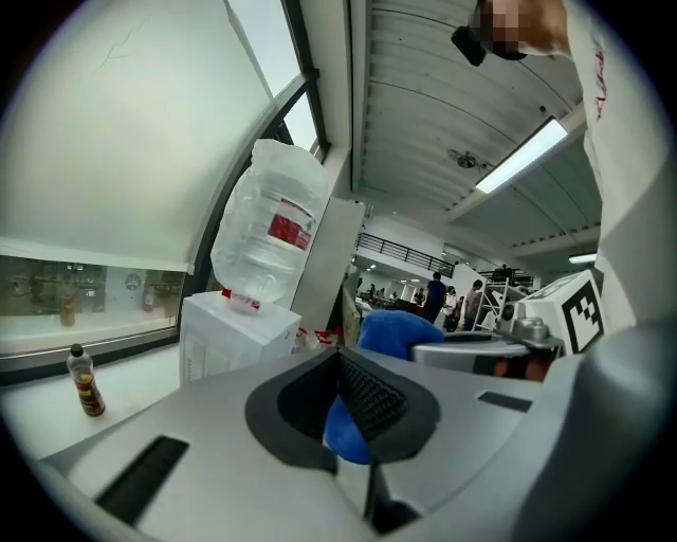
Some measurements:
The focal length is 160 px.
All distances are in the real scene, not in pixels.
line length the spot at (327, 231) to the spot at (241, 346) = 148.8 centimeters
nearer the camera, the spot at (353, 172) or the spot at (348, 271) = The spot at (348, 271)
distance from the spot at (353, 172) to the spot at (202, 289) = 260.4 centimeters
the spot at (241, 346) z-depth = 31.3 centimeters
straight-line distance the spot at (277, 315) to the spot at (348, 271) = 146.4 centimeters
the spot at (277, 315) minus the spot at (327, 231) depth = -119.0 centimeters
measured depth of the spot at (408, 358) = 12.5 centimeters
